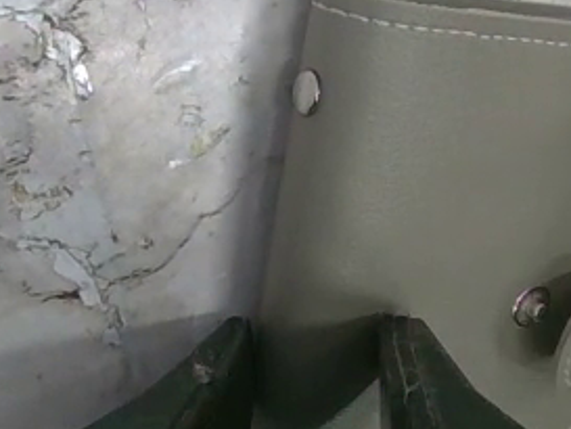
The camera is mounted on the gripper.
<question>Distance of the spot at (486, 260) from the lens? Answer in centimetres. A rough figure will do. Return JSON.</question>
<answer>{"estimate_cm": 15}</answer>
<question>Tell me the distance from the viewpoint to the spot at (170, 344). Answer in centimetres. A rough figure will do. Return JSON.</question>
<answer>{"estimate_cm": 15}</answer>
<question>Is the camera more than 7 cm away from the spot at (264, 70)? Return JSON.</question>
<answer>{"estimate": true}</answer>
